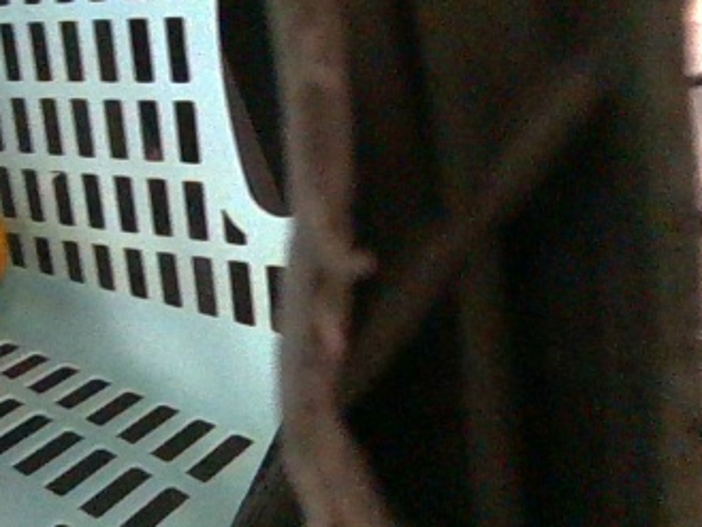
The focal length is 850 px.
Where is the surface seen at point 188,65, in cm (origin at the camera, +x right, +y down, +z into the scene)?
(-5.1, -6.2, 26.1)

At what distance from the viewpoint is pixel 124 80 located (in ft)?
0.898

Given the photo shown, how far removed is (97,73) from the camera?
0.277 m

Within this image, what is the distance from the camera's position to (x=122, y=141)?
282mm

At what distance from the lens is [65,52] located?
279 millimetres

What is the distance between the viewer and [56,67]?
282 millimetres

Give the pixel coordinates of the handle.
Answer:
(252, 77)

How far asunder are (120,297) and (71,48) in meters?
0.090

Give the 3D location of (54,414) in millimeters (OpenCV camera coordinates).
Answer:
(-101, 51, 286)

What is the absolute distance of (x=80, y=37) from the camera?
27.5 centimetres

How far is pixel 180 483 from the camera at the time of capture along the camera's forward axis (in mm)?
259

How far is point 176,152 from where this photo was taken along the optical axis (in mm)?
274

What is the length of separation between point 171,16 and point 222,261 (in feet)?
0.264
